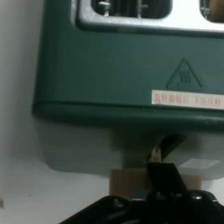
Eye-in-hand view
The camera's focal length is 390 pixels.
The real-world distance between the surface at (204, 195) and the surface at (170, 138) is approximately 4.5cm.
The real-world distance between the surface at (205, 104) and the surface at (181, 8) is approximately 4.5cm.
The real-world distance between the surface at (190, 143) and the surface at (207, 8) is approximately 6.3cm.
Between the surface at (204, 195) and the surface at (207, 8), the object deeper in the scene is the surface at (207, 8).
